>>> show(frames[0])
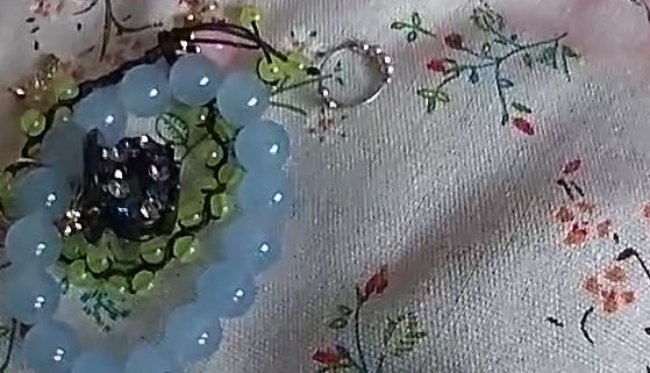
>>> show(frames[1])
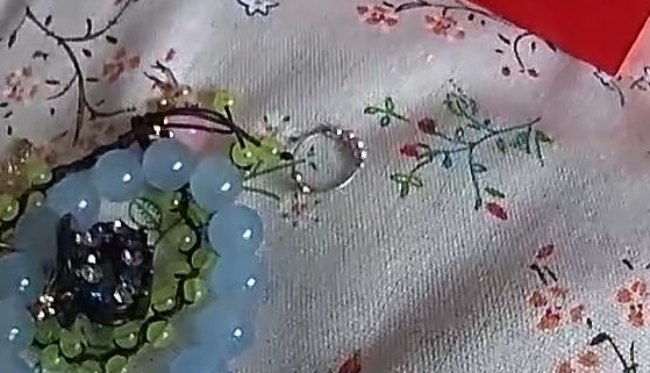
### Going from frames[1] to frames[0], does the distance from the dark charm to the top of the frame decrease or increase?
decrease

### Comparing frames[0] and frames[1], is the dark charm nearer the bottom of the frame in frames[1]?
yes

